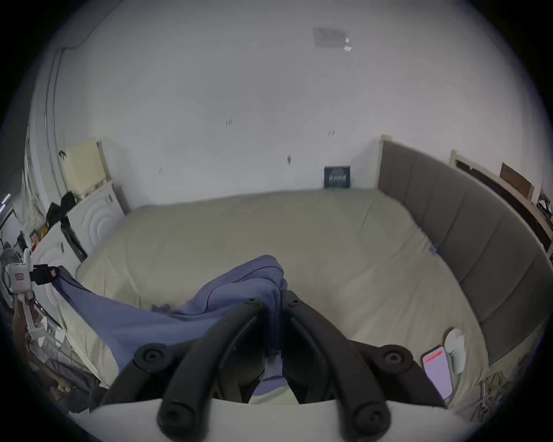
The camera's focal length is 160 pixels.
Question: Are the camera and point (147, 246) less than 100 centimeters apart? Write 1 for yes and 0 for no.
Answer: 1

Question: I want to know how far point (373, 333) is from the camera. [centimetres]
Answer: 28.0

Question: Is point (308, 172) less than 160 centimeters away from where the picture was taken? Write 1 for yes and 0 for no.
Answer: 1

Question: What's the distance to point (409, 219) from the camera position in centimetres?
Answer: 54.8

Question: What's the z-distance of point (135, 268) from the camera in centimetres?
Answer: 52.7

